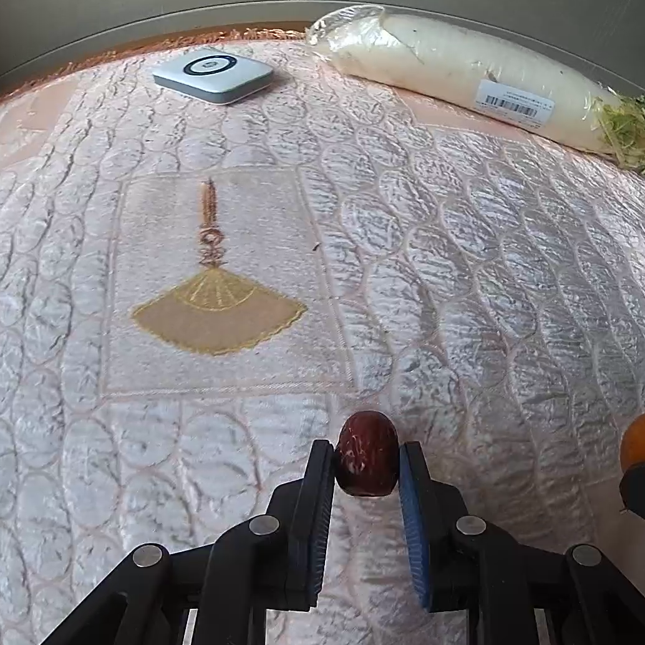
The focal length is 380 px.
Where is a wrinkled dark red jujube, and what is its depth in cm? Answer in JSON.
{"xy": [367, 455], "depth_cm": 11.5}
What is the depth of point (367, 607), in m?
0.12
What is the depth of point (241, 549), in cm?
7.0
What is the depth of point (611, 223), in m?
0.23
